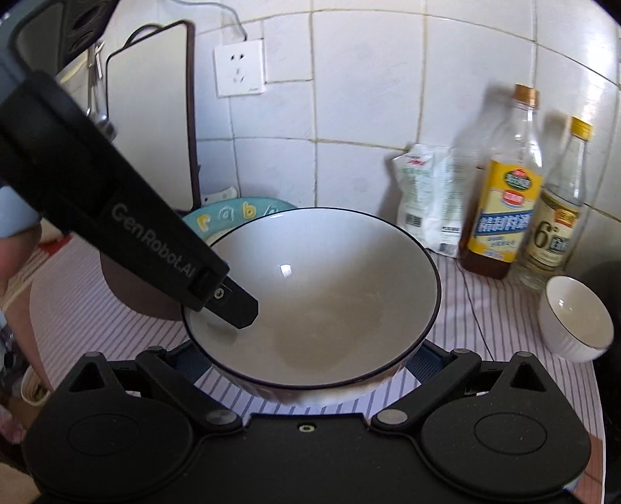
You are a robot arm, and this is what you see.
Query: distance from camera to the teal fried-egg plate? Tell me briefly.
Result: Around 41.5 centimetres.
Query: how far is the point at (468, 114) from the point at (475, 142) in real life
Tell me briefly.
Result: roughly 4.0 centimetres
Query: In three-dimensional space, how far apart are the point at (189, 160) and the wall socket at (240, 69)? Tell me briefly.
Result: Just about 17.2 centimetres.
